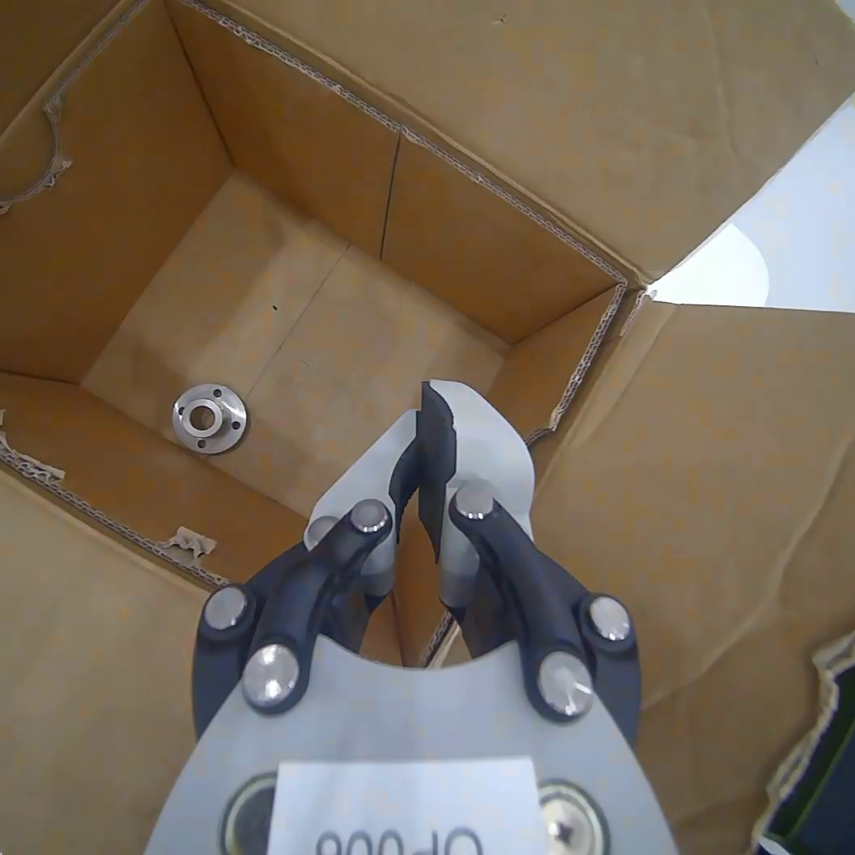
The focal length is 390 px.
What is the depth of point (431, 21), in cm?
14.5
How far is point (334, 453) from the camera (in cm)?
32.9
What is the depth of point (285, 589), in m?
0.07
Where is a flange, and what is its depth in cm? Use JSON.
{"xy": [211, 421], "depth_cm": 30.9}
